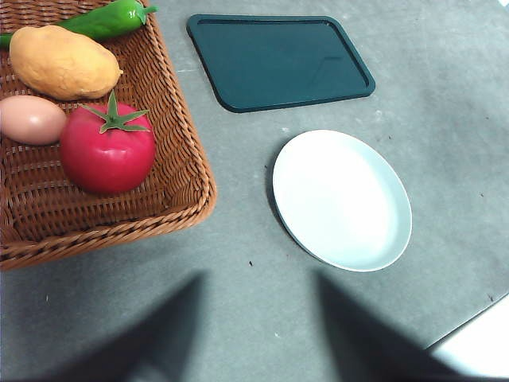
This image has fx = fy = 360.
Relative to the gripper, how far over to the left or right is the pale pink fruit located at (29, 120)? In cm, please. About 19.9 centimeters to the left.
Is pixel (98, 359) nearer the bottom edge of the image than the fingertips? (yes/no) Yes.
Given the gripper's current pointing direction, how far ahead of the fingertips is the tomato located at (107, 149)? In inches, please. Still 6.9 inches.
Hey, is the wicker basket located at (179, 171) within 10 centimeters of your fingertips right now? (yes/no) No
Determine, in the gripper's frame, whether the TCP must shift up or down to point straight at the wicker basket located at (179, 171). It's down in the gripper's frame.
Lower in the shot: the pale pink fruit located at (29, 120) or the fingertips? In the shot, the fingertips appear lower than the pale pink fruit located at (29, 120).
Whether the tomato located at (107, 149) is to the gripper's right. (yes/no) No
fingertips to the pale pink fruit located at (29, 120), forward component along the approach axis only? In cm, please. I'd say 20.9 centimeters.
